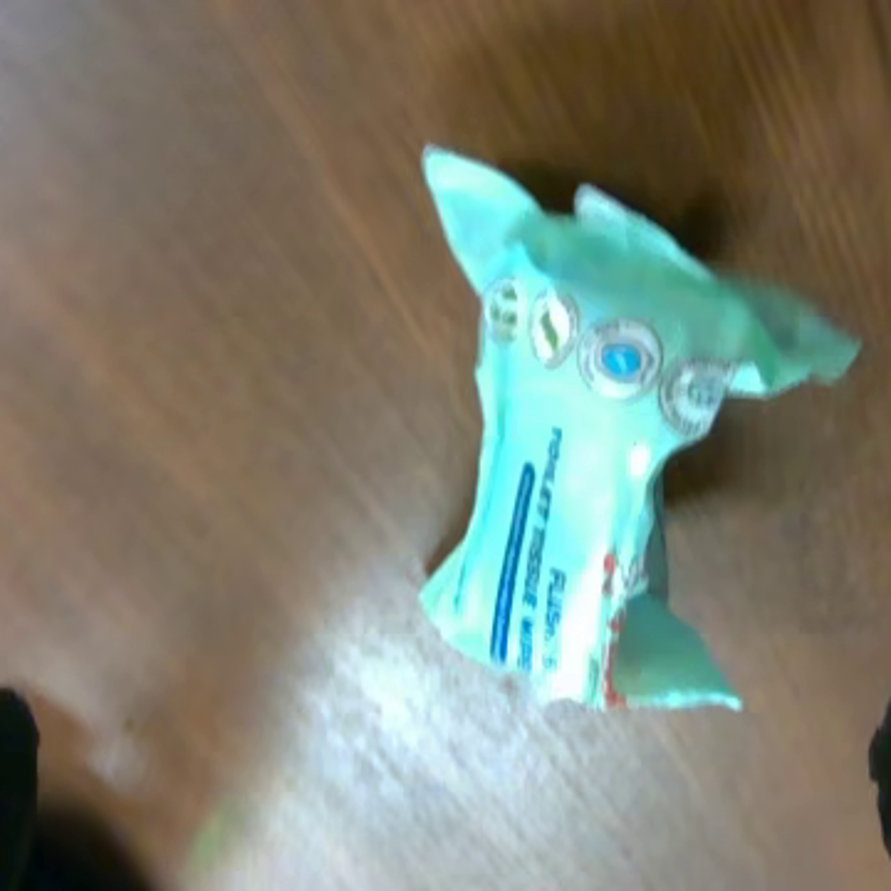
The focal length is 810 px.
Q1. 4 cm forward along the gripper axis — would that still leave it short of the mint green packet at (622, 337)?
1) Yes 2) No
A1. 1) Yes

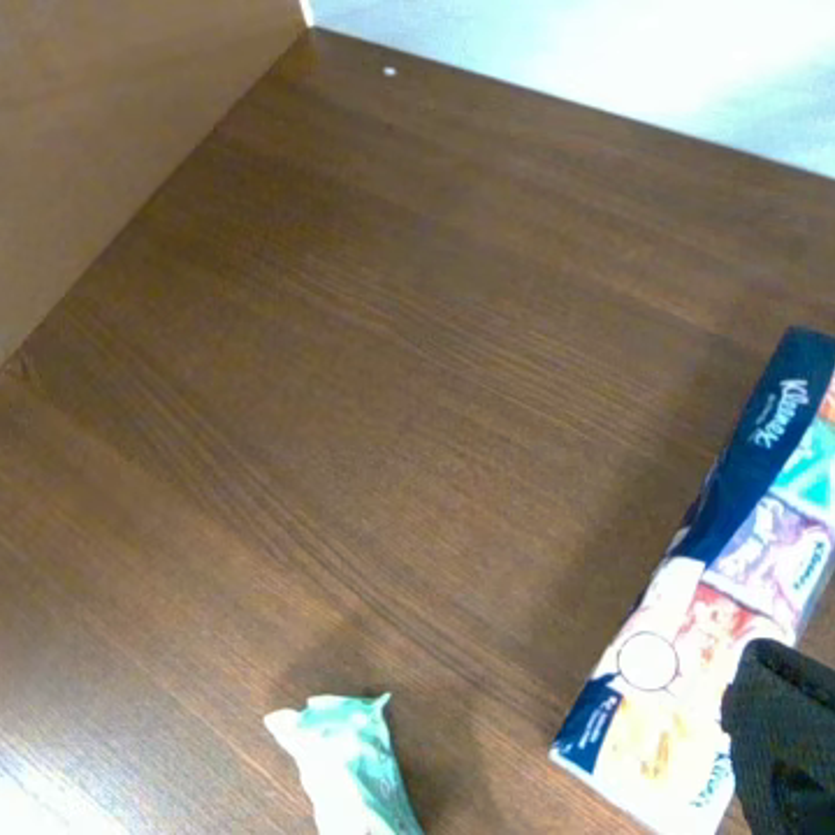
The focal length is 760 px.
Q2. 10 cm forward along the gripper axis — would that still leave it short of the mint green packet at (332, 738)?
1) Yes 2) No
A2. 1) Yes

